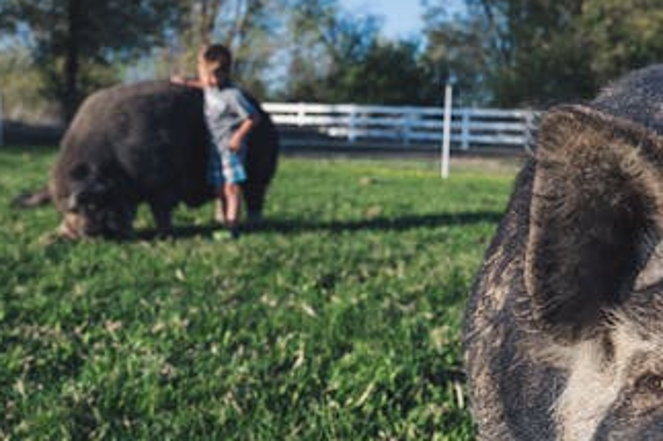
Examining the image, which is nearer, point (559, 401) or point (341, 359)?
point (559, 401)

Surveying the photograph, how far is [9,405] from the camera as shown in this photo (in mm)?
3966

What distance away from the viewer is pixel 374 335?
5050mm

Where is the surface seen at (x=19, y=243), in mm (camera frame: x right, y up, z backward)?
(-2685, -208, -8366)

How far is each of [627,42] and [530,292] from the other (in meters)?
34.9

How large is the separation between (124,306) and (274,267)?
1640 millimetres

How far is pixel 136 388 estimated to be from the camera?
13.6 ft

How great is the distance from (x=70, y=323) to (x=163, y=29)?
33.4m

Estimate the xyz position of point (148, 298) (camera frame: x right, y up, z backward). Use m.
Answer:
(-1.15, -0.51, -6.05)

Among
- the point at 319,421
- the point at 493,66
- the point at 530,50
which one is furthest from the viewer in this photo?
the point at 493,66

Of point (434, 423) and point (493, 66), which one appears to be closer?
point (434, 423)

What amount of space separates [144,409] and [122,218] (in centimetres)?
535

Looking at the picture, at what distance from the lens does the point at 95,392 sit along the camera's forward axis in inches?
162

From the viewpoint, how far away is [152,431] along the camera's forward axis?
3638 mm

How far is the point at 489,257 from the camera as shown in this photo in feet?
9.55

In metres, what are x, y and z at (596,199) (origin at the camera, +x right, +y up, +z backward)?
(0.54, 0.04, -1.85)

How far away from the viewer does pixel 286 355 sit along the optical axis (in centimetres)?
463

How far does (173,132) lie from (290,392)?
583 centimetres

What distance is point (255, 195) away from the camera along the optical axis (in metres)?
10.1

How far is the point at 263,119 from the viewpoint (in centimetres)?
1003

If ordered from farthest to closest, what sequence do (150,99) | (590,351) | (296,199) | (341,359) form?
(296,199)
(150,99)
(341,359)
(590,351)

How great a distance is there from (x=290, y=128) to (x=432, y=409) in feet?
98.4

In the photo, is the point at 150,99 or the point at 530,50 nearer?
the point at 150,99
